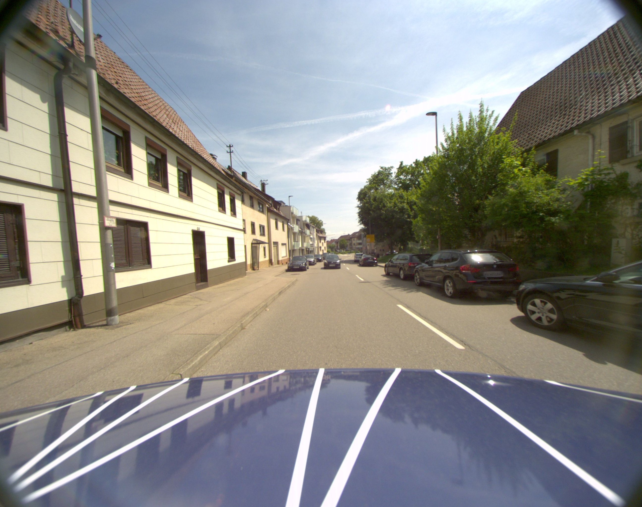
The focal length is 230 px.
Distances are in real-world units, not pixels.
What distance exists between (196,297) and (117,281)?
2.87 m

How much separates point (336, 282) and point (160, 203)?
9.18 m

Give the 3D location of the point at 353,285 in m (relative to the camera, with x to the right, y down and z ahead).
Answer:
(1.69, 1.67, 11.70)

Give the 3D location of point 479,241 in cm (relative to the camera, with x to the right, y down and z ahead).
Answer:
(842, -63, 1193)

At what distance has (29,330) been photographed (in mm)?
3561

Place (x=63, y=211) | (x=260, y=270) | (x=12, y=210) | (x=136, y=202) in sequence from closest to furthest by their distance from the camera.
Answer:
1. (x=12, y=210)
2. (x=63, y=211)
3. (x=136, y=202)
4. (x=260, y=270)

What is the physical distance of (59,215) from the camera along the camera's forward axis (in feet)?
13.0

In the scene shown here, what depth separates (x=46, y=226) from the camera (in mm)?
3877

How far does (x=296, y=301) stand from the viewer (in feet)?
26.3

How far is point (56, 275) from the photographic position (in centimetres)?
399

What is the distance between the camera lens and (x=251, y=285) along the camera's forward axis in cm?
1101

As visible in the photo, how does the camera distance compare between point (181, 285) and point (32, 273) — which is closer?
point (32, 273)

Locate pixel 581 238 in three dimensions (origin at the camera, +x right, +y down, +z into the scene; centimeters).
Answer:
(825, -46, 710)

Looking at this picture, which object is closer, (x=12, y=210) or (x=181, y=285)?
(x=12, y=210)

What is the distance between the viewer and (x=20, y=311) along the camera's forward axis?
348 cm

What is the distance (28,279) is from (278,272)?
15.8 metres

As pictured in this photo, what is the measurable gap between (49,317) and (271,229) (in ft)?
72.4

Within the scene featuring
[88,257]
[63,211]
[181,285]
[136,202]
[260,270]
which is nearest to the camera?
[63,211]

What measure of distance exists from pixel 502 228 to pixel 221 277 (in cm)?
1177

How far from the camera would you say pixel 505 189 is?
9652 mm

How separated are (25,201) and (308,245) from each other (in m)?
44.4

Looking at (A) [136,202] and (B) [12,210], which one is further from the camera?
(A) [136,202]

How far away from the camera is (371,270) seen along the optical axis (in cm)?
2140
